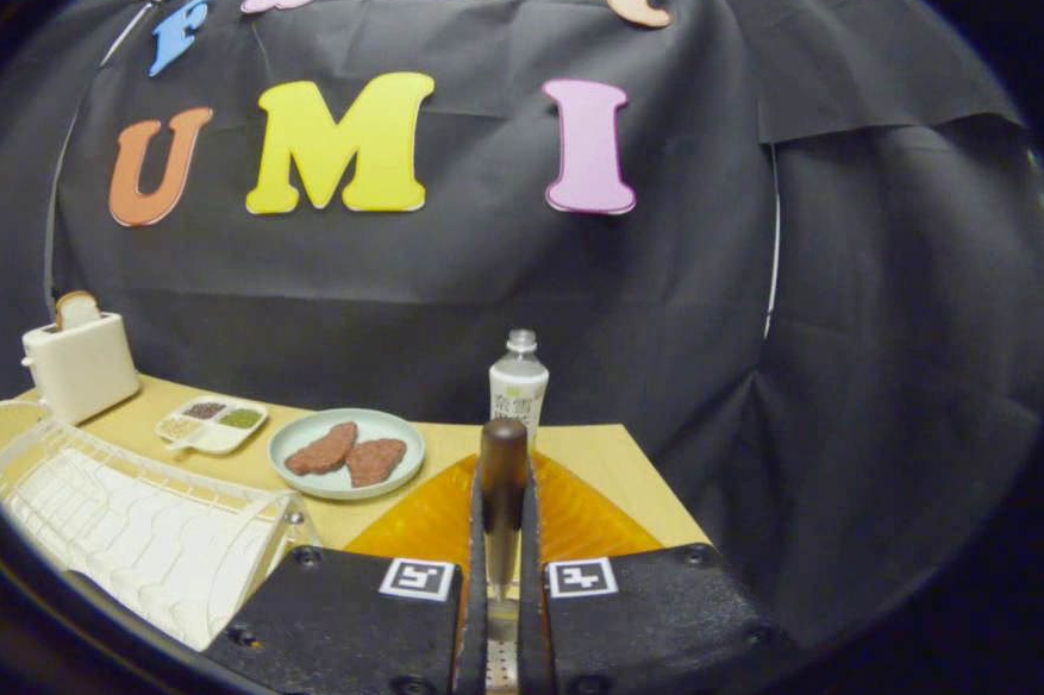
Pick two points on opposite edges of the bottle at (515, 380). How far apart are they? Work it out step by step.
Physical size ≈ 5.7 cm
Edges: (489, 375), (546, 387)
Size in the image = √((546 - 489)² + (387 - 375)²) = 58 px
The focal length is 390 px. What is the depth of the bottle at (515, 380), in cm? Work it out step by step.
Distance = focal length · physical size / size in the image = 390 · 5.7 / 58 = 38.3 cm
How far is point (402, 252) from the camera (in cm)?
62.4
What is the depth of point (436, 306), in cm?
64.2
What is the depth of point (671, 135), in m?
0.63
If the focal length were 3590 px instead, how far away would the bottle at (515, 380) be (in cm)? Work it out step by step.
Distance = focal length · physical size / size in the image = 3590 · 5.7 / 58 = 352.8 cm
